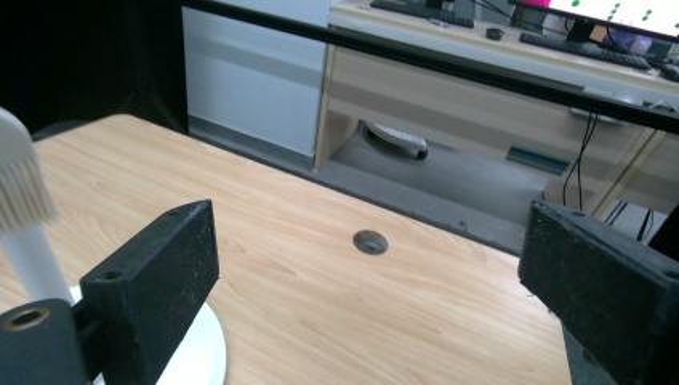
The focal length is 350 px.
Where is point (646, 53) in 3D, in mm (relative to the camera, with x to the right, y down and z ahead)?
(1206, -543, 1358)

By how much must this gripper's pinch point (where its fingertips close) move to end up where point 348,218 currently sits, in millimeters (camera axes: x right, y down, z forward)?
(5, 33, 405)

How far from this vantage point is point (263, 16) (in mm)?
1132

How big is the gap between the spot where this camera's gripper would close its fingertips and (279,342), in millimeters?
278

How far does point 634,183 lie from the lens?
4.265 feet

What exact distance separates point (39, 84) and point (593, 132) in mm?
2204

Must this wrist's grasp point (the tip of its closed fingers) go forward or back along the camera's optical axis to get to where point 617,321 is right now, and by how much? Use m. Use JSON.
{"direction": "back", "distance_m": 0.046}

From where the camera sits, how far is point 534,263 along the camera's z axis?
9.0cm

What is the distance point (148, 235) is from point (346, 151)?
1970 millimetres

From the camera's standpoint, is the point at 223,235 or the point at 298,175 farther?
the point at 298,175

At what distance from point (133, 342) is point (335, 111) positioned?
1614mm

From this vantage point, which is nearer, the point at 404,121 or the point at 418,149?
the point at 404,121

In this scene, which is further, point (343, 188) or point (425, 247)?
point (343, 188)

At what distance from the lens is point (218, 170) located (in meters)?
0.566

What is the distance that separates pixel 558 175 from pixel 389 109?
0.736 metres

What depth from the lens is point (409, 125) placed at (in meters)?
1.533

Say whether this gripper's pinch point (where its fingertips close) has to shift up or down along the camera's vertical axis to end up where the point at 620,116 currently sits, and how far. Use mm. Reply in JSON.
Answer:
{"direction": "up", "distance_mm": 206}

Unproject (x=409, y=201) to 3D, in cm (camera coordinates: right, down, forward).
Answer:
(34.4, 4.5, 170.6)

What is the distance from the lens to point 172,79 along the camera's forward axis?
1483 millimetres

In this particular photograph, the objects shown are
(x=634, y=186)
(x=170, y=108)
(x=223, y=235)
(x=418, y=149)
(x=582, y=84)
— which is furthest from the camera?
(x=418, y=149)

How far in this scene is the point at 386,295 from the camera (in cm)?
40.9

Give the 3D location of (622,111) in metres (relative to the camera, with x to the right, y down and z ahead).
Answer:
(0.743, -0.211, 0.905)

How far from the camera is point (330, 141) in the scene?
1.838m

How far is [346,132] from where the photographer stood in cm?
206.1

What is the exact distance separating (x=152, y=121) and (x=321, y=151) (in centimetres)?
77.3

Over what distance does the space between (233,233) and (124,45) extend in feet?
4.178

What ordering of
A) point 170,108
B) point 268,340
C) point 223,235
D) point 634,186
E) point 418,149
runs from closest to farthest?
point 268,340
point 223,235
point 634,186
point 170,108
point 418,149
